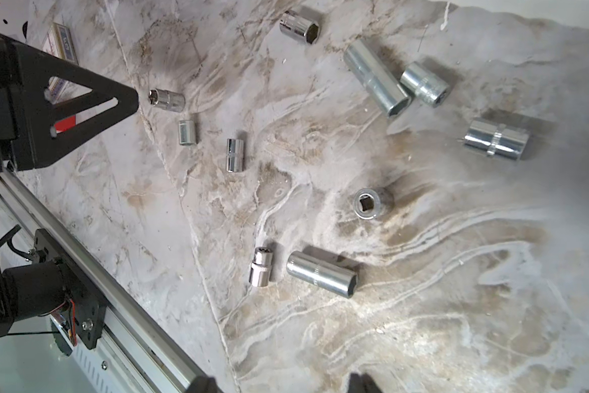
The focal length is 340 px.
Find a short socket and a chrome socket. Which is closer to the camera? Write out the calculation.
Short socket: at (167, 101), depth ≈ 30.6 cm
Chrome socket: at (379, 84), depth ≈ 19.7 cm
Compare the depths: 19.7 < 30.6
Closer to the camera: chrome socket
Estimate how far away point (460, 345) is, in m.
0.191
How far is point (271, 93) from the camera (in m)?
0.261
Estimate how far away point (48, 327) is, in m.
0.507
